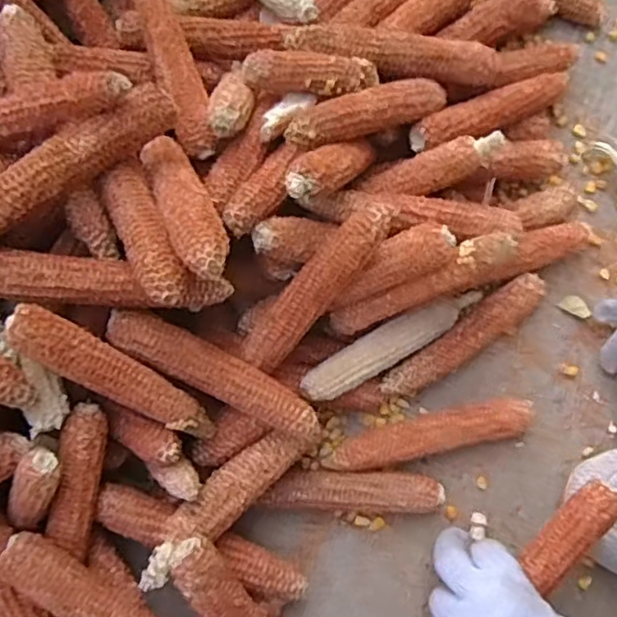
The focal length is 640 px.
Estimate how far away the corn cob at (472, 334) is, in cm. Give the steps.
Edge pixels: (384, 393), (544, 281)
Actual size ≈ 16.3 cm
Apparent size = √((544 − 384)² + (393 − 281)²) = 195 px
Depth = focal length × actual size / apparent size = 640 × 16.3 / 195 = 53.5 cm
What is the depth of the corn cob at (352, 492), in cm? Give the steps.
Edge pixels: (265, 492), (445, 495)
Actual size ≈ 14.2 cm
Apparent size = √((445 − 265)² + (495 − 492)²) = 180 px
Depth = focal length × actual size / apparent size = 640 × 14.2 / 180 = 50.5 cm
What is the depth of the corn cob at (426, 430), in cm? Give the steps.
Edge pixels: (323, 461), (532, 411)
Actual size ≈ 17.3 cm
Apparent size = √((532 − 323)² + (461 − 411)²) = 215 px
Depth = focal length × actual size / apparent size = 640 × 17.3 / 215 = 51.5 cm
